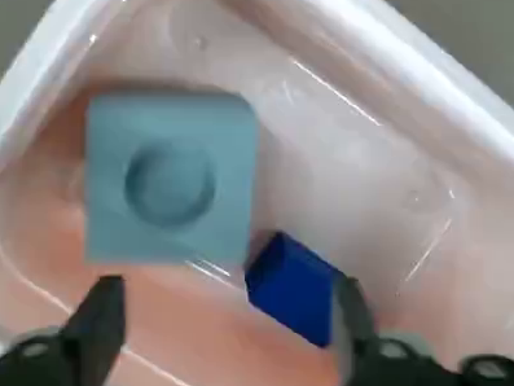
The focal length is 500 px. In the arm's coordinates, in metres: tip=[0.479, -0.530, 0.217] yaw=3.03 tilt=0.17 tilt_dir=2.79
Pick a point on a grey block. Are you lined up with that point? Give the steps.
Grey block: at (171, 179)
Spot straight below the gripper: (206, 172)
Gap right in the picture ≈ -0.022 m
Gap up in the picture ≈ -0.004 m
Picture right, in the arm's axes = (cos(yaw), sin(yaw)) = (cos(3.03), sin(3.03)) = (-0.994, 0.111)
Picture up, in the arm's axes = (-sin(yaw), cos(yaw)) = (-0.111, -0.994)
Move = gap right × picture right + gap up × picture up = -0.022 × (-0.994, 0.111) + (-0.004) × (-0.111, -0.994) = (0.022, 0.002) m
New position = tip + move = (0.479, -0.530) + (0.022, 0.002) = (0.501, -0.528) m
Distance to move = √(0.022² + 0.002²) = 0.022 m
Lined up (within 0.02 m)? 0.022 ≥ 0.02, so no
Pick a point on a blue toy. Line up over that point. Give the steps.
Blue toy: at (294, 288)
Spot straight below the gripper: (206, 172)
Gap right in the picture ≈ 0.062 m
Gap up in the picture ≈ -0.094 m
Picture right, in the arm's axes = (cos(yaw), sin(yaw)) = (cos(3.03), sin(3.03)) = (-0.994, 0.111)
Picture up, in the arm's axes = (-sin(yaw), cos(yaw)) = (-0.111, -0.994)
Move = gap right × picture right + gap up × picture up = 0.062 × (-0.994, 0.111) + (-0.094) × (-0.111, -0.994) = (-0.051, 0.100) m
New position = tip + move = (0.479, -0.530) + (-0.051, 0.100) = (0.428, -0.430) m
Distance to move = √((-0.051)² + 0.100²) = 0.112 m
Lined up already (within 0.02 m)? 0.112 ≥ 0.02, so no
